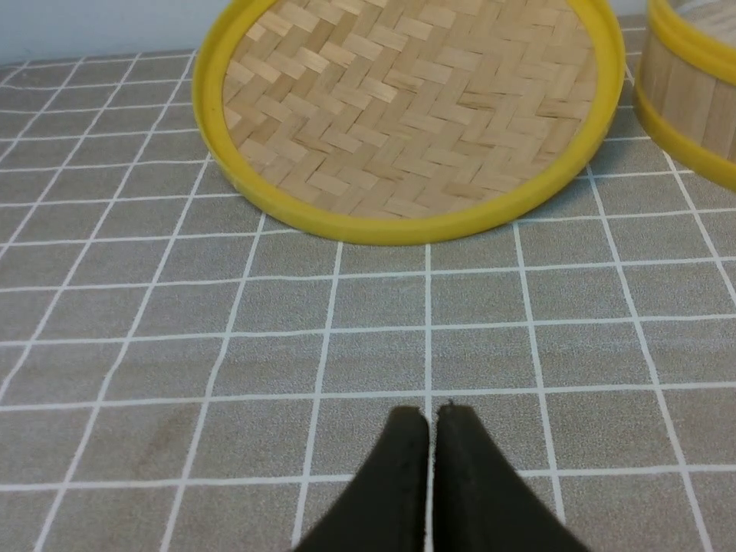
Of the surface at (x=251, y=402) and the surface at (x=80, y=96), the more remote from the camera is the surface at (x=80, y=96).
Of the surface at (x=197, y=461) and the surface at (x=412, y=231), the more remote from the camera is the surface at (x=412, y=231).
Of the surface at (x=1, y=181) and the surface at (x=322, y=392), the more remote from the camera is the surface at (x=1, y=181).
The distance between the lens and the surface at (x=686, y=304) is 30.4 centimetres.
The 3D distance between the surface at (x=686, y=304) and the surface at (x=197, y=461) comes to 21.9 centimetres.
